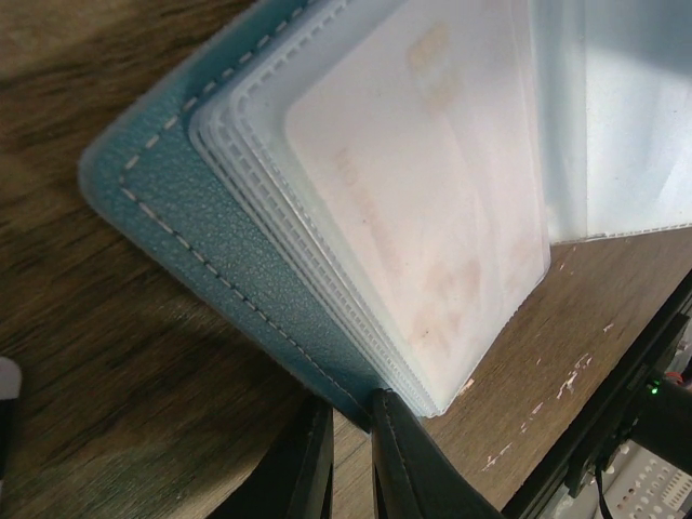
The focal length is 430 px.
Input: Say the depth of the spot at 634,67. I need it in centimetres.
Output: Depth: 8.9 cm.
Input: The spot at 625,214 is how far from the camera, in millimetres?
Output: 116 mm.
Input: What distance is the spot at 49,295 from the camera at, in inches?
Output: Its depth is about 2.1 in.
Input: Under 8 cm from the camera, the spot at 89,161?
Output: Yes.
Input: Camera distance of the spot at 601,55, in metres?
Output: Its depth is about 0.087 m.
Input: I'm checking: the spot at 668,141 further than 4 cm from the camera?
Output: Yes.
